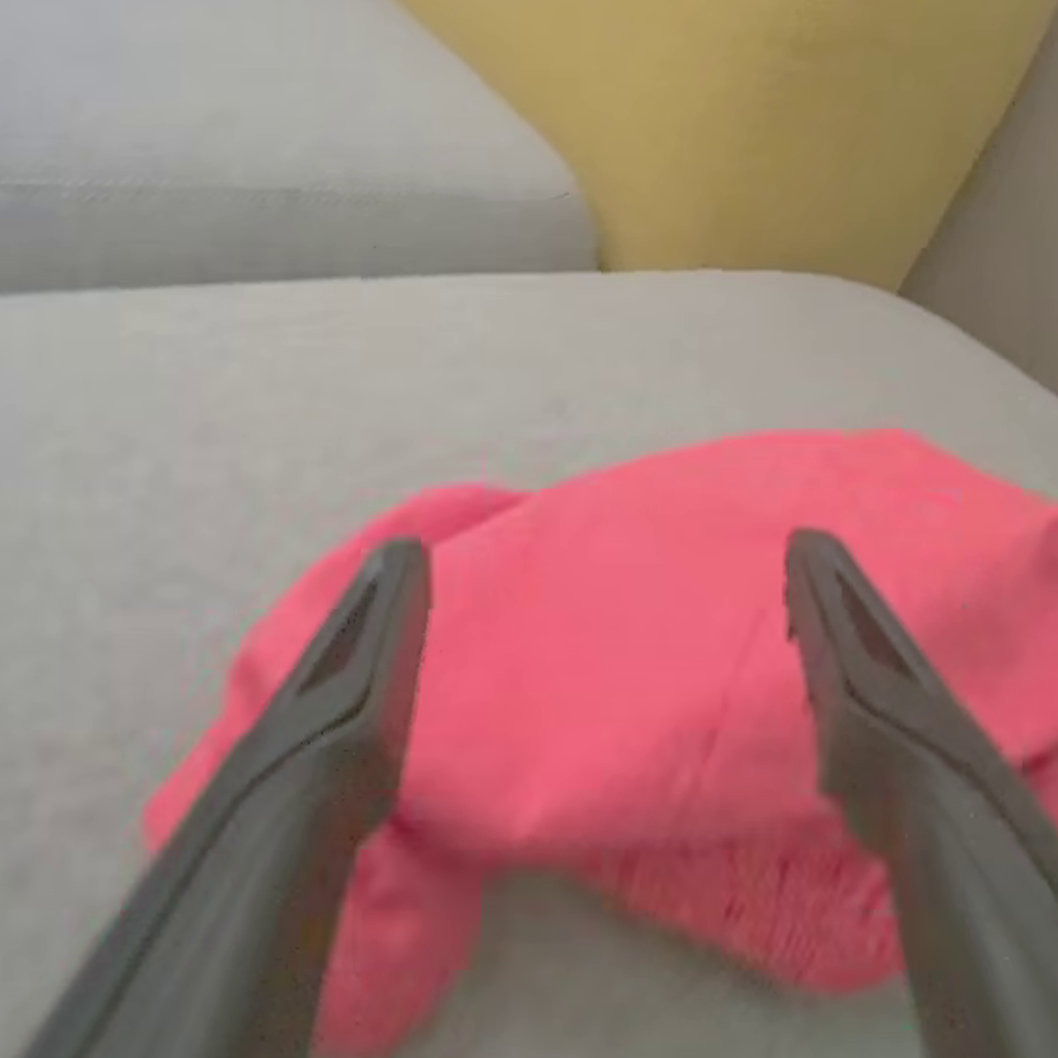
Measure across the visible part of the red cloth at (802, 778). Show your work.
Real span ≈ 12.6 cm
Edge pixels: (743, 436), (839, 990)
Span in the image = √((839 − 743)² + (990 − 436)²) = 562 px
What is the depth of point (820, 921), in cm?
19.6
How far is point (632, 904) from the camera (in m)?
0.199
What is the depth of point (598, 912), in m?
0.212
